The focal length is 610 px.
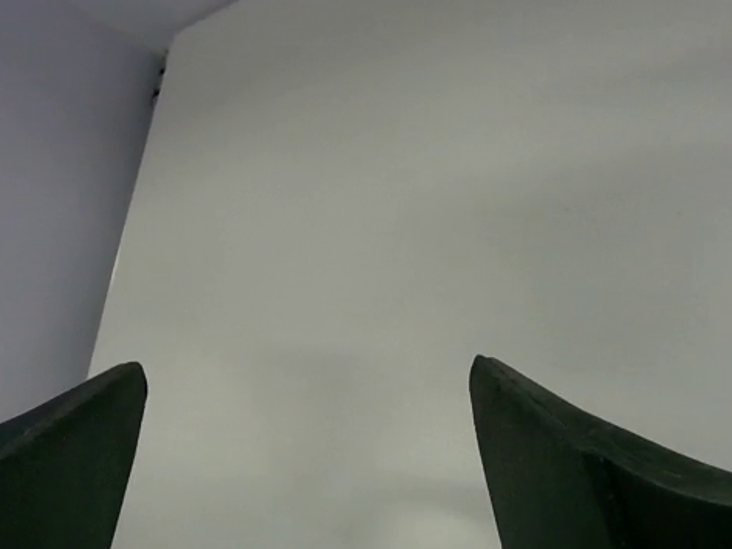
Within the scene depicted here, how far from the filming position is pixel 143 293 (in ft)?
1.95

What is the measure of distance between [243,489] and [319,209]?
0.21 m

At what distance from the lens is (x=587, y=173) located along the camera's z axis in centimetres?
32.1

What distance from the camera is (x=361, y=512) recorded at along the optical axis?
0.35m

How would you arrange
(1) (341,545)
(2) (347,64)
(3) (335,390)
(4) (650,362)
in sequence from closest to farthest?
1. (4) (650,362)
2. (1) (341,545)
3. (3) (335,390)
4. (2) (347,64)

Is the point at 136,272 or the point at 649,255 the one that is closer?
the point at 649,255

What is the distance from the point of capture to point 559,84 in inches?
13.66

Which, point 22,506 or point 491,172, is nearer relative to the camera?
point 22,506

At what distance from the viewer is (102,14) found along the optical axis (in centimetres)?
69.5

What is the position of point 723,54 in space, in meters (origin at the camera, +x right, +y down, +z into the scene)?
(0.164, -0.101, 0.293)

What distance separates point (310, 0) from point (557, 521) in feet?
1.72

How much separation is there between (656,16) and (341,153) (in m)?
0.22

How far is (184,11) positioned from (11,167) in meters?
0.25

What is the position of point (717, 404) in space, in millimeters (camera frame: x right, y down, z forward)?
(143, 53, 255)

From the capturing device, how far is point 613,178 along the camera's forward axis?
1.022 ft

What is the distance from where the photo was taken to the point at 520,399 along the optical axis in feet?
0.38

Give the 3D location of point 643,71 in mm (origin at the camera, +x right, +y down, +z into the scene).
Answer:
(138, -101, 317)

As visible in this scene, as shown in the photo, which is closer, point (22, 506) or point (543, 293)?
point (22, 506)

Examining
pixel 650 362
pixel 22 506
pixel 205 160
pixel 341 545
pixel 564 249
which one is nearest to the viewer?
pixel 22 506

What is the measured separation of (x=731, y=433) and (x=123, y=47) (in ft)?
2.43

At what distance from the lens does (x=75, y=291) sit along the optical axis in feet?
2.23

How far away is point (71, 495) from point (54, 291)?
63.5cm

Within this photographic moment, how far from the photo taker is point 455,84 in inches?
15.63
